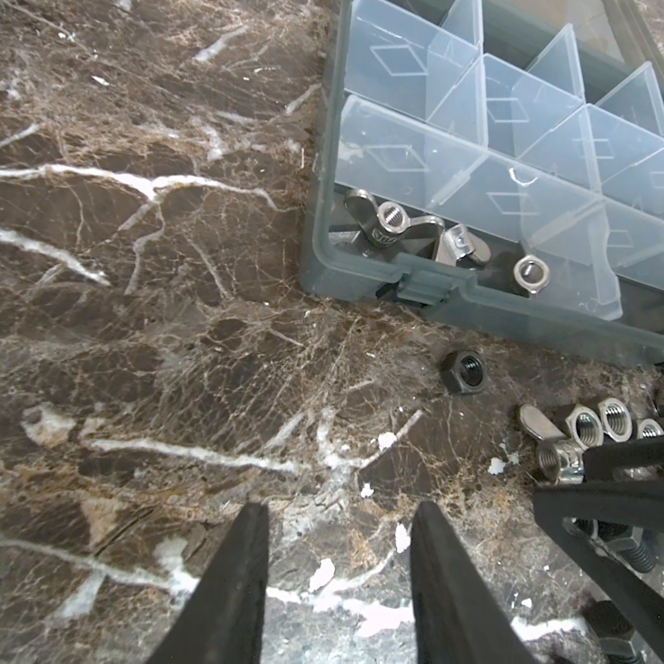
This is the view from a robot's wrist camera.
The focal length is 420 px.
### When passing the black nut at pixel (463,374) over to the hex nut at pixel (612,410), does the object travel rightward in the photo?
yes

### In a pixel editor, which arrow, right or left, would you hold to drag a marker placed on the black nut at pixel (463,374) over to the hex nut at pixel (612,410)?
right

